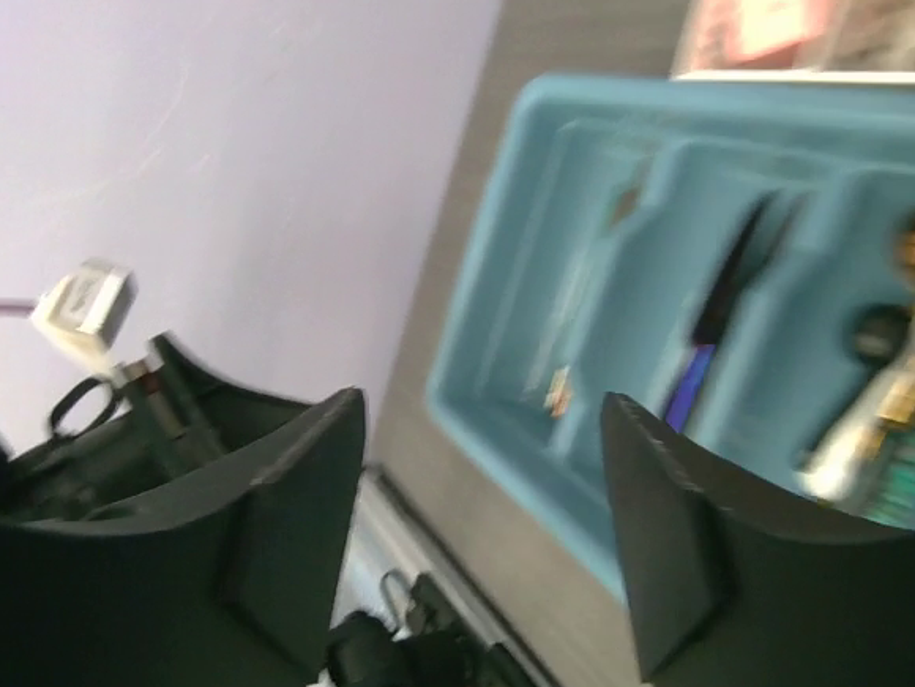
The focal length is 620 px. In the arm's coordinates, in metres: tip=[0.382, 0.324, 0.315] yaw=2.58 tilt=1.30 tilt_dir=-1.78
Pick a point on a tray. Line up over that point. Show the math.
Tray: at (623, 185)
Going straight down, the gripper lands at: (894, 452)
Offset right in the picture ≈ -0.171 m
Offset up in the picture ≈ 0.221 m
Picture right, in the arm's axes = (cos(yaw), sin(yaw)) = (cos(2.58), sin(2.58)) = (-0.846, 0.533)
Picture up, in the arm's axes = (-sin(yaw), cos(yaw)) = (-0.533, -0.846)
Move = offset right × picture right + offset up × picture up = -0.171 × (-0.846, 0.533) + 0.221 × (-0.533, -0.846) = (0.027, -0.278) m
Target = tip + move = (0.382, 0.324) + (0.027, -0.278) = (0.409, 0.046) m
Distance to move = √(0.027² + (-0.278)²) = 0.279 m
Already lined up (within 0.02 m)? 0.279 ≥ 0.02, so no
